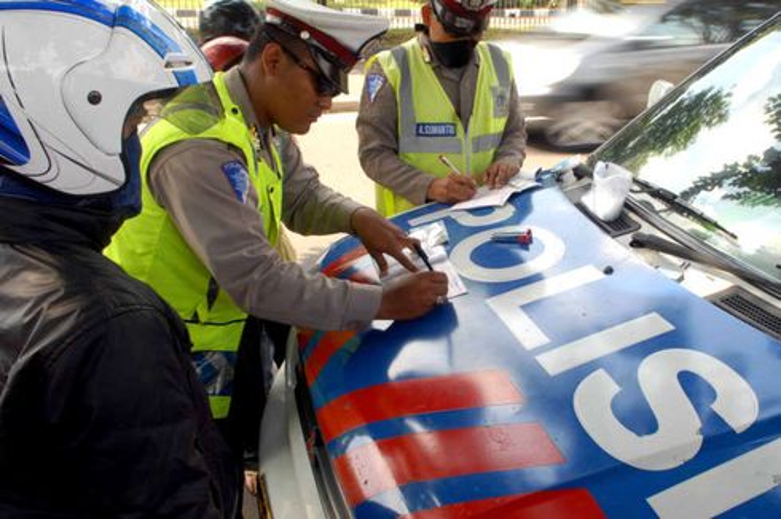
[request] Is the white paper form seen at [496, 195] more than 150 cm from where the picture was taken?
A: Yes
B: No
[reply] A
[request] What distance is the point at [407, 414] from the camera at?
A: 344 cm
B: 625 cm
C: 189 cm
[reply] C
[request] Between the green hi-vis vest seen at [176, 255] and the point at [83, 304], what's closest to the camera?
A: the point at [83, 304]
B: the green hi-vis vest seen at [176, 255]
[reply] A
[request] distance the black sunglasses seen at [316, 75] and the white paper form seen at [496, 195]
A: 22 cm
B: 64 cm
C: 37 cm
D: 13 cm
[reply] B
